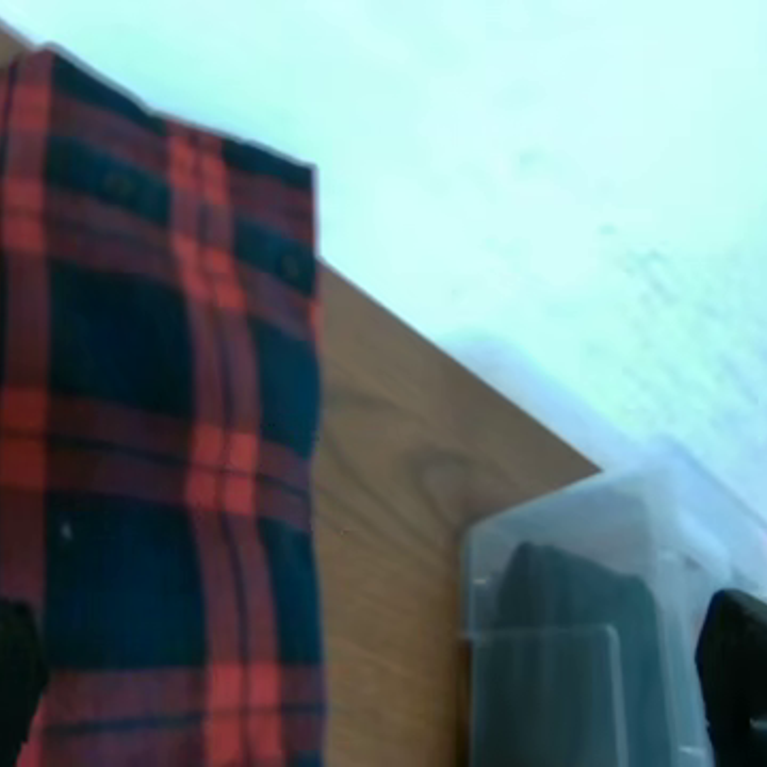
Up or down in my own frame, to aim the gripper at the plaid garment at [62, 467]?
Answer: Down.
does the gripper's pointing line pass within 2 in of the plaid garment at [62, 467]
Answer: No.
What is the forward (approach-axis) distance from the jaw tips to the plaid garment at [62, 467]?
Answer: 0.099 m.
